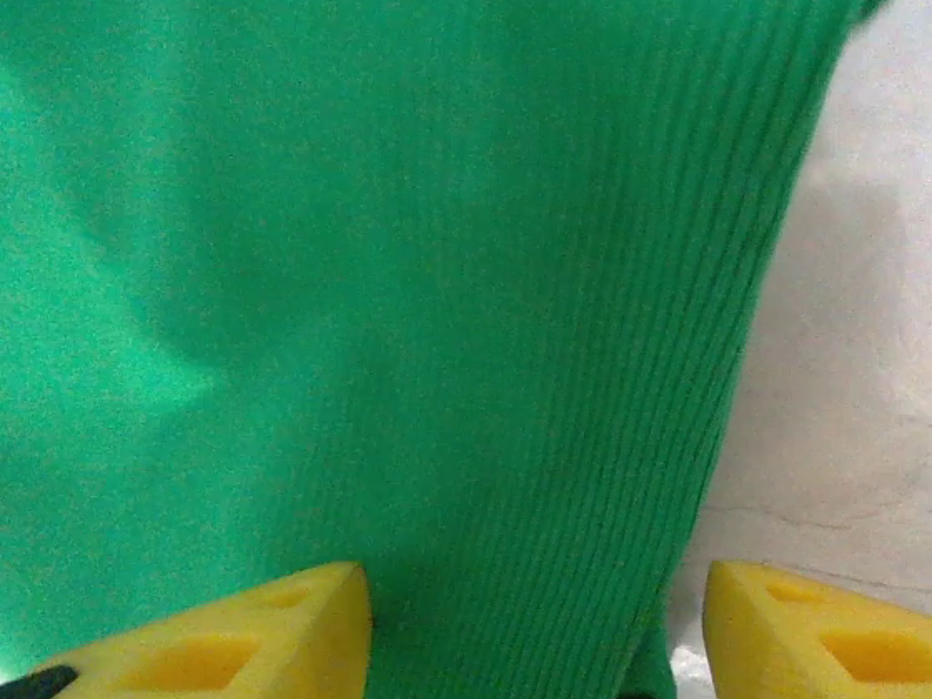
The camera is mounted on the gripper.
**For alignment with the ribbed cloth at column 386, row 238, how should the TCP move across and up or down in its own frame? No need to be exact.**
In the tool frame, pointing the fingers straight at the ribbed cloth at column 386, row 238 calls for a shift of 23mm to the left and 43mm up.

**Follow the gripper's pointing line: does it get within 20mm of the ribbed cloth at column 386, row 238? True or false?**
False

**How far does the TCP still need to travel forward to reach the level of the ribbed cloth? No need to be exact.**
In the gripper's forward direction, the gap from the tips to the ribbed cloth measures 32mm.

